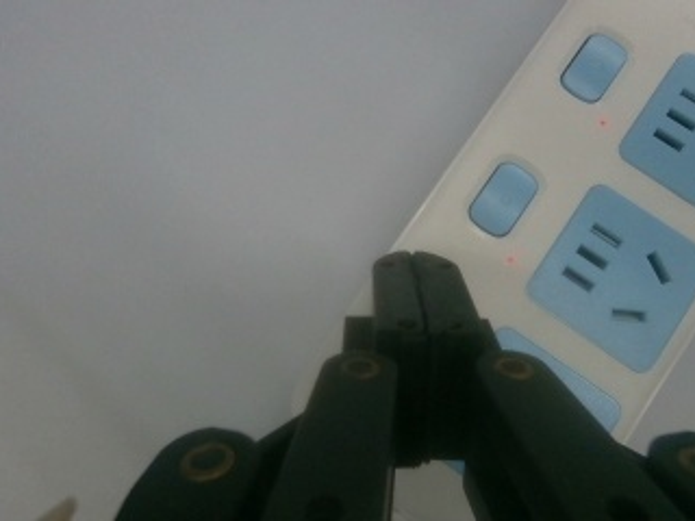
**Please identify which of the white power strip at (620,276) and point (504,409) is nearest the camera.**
point (504,409)

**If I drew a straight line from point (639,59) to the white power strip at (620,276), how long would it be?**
roughly 5.7 cm

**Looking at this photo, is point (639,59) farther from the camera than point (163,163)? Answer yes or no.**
no

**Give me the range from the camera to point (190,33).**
roughly 15.7 cm

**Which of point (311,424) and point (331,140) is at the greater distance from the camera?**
point (331,140)

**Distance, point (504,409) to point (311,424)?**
roughly 2.5 cm

